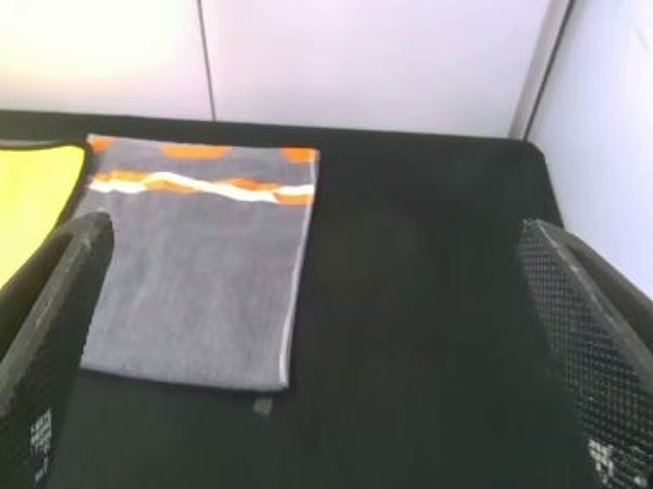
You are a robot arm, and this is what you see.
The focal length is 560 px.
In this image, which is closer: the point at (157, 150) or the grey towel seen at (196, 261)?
the grey towel seen at (196, 261)
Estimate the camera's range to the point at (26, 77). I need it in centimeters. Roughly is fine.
approximately 76 centimeters
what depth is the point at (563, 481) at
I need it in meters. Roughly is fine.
approximately 0.43 meters
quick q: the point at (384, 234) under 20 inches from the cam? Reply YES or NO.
NO
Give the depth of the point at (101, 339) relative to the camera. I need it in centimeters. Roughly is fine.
approximately 50 centimeters
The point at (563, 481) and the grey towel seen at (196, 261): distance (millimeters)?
approximately 380 millimeters
